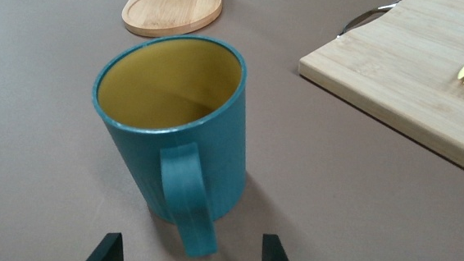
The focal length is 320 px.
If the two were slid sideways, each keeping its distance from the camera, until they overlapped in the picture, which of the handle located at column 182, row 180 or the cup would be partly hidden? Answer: the cup
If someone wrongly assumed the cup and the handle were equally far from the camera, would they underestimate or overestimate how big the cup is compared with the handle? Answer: underestimate
